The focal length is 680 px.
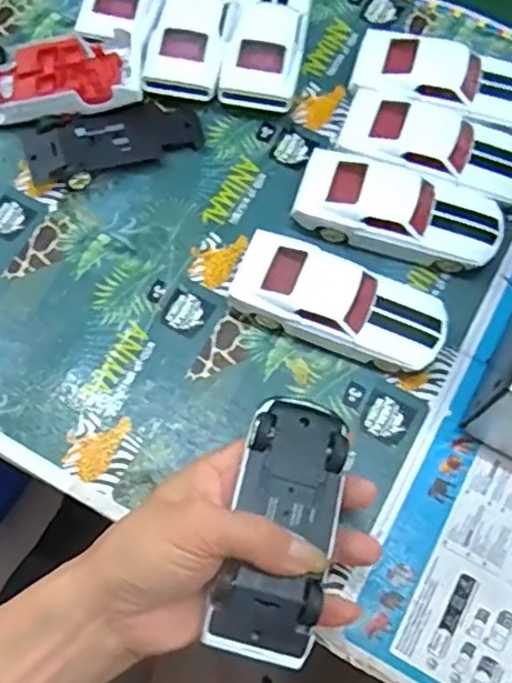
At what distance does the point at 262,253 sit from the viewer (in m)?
0.419

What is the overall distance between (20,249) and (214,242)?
0.427 feet

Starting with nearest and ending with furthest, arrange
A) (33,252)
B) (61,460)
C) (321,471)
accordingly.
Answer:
(321,471) < (61,460) < (33,252)

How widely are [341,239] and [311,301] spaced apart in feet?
0.226

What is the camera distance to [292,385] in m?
0.417

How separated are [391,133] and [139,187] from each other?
0.173 meters

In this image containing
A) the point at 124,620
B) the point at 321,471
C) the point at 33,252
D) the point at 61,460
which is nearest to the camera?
the point at 124,620

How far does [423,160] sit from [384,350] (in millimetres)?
134

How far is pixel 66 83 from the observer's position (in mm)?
462

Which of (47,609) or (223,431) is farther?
(223,431)

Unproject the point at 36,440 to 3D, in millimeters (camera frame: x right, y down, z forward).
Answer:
(-132, 59, 398)

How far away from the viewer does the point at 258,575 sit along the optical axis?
12.68 inches

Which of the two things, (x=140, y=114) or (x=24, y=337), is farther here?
(x=140, y=114)

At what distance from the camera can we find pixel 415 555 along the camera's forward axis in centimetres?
38.4

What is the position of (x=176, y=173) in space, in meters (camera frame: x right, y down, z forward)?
(-0.056, -0.117, 0.472)

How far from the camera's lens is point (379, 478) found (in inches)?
15.77

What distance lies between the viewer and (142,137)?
1.545ft

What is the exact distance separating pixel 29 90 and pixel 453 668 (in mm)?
446

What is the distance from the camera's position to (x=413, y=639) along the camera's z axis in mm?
365

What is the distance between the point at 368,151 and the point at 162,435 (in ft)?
0.750

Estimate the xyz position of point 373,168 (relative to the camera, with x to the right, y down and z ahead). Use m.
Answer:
(0.074, -0.110, 0.438)

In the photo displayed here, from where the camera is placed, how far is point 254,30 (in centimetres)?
48.0
